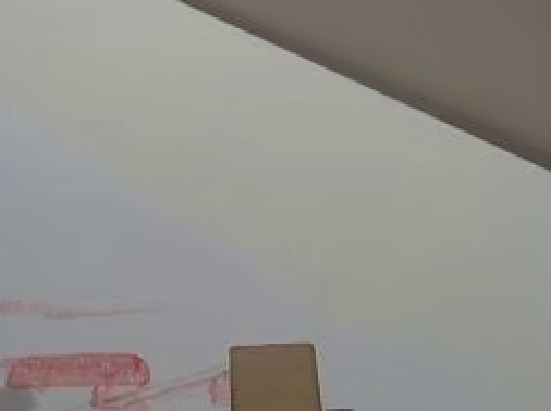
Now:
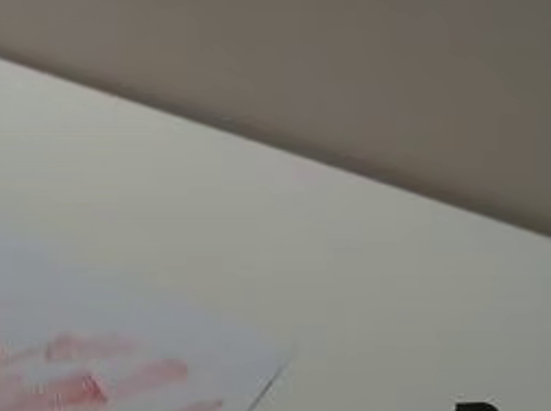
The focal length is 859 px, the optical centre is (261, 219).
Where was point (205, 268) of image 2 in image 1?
[404, 295]
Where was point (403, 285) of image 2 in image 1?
out of view
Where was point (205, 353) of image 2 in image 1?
out of view
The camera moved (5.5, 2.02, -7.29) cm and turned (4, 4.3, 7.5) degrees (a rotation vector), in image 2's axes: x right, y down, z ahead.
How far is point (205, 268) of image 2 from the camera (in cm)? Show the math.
Match in image 1: (404, 295)
Lens distortion: small
Corrected for the turn = (404, 295) rotated by (-4, -4.3, -7.5) degrees = (352, 340)
Shift in x = 352 - 205 = 147 px
Pixels from centre = 352 - 261 = 91 px
Depth = (focal length * move right - pixels from centre * move ahead) / shift = (859 * 5.5 - 91 * (-7.29)) / 147 = (4724.5 - (-663.39)) / 147 = 5387.89 / 147 = 36.7 cm
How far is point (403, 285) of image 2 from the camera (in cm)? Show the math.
Match in image 1: out of view, so can't triangulate
Depth by eye: about 36.3 cm
